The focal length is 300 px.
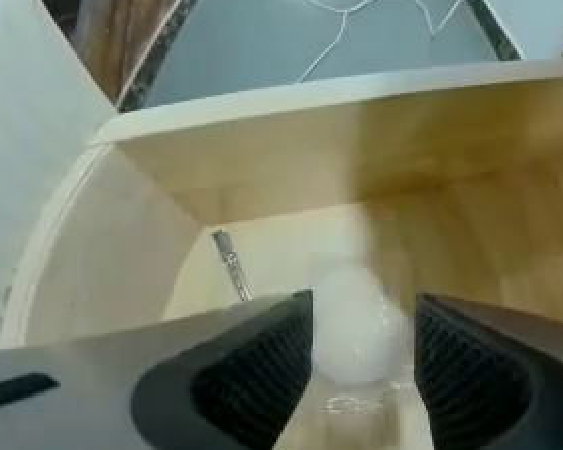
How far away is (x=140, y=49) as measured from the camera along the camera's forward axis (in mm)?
963

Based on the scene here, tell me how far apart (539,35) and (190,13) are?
57.36 inches

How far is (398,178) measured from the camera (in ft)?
0.62

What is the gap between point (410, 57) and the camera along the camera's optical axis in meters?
0.94

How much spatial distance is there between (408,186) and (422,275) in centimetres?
6.3

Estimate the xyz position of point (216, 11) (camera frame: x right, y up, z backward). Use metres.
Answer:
(-0.347, 0.939, -1.196)

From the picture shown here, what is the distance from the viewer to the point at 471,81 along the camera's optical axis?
11.6cm

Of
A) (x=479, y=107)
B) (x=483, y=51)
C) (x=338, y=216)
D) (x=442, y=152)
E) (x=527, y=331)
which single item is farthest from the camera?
(x=483, y=51)

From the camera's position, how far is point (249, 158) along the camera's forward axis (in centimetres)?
16.2

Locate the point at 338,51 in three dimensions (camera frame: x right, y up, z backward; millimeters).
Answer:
(187, 642, -998)

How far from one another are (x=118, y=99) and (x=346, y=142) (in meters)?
1.00

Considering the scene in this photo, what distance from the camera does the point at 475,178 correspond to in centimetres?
19.7

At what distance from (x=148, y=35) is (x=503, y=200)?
1.23m

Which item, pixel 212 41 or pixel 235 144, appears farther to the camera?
pixel 212 41

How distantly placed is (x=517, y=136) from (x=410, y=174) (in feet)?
0.26

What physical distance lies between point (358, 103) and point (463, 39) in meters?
1.27

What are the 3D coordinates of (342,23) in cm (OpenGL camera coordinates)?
(21.5, 82.2, -105.4)

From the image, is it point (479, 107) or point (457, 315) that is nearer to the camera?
point (457, 315)

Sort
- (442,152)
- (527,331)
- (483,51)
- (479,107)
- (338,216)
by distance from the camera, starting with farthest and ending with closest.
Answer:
(483,51)
(338,216)
(442,152)
(479,107)
(527,331)

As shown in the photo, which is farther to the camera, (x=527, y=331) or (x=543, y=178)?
(x=543, y=178)

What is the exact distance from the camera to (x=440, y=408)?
8.5cm

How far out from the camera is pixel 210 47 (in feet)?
3.62

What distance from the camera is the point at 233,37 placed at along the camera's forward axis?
1.11 metres
